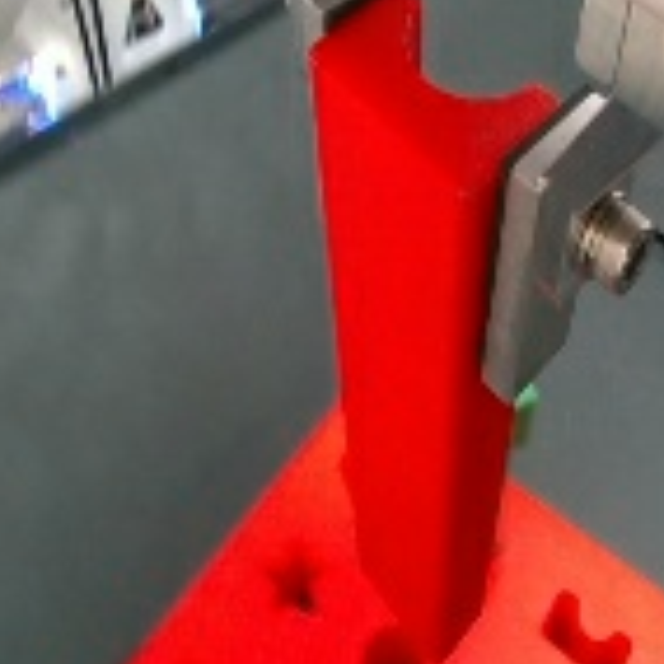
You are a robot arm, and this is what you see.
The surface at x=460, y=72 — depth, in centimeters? The camera is 56.1 centimeters from the surface at x=460, y=72.
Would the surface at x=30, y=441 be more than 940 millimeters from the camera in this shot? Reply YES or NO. NO.
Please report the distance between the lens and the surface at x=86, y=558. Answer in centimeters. The camera is 41.9 centimeters from the surface at x=86, y=558.
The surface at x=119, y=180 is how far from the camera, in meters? The camera is 0.442 meters from the surface at x=119, y=180.
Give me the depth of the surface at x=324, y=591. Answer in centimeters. Roughly 39.1 centimeters.
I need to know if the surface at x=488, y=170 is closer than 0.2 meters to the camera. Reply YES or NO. YES.
